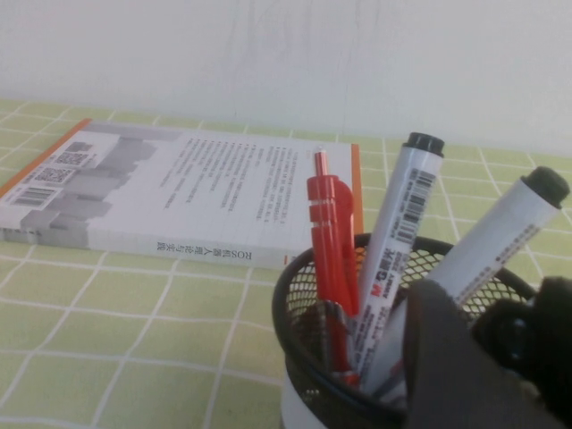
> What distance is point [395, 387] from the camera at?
7.3 inches.
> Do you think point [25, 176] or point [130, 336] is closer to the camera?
Point [130, 336].
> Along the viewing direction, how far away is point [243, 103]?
22.7 inches.
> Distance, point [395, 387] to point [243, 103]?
17.3 inches.
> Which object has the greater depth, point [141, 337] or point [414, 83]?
Point [414, 83].
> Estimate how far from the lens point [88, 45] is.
22.4 inches.
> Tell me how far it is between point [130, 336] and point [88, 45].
15.4 inches.
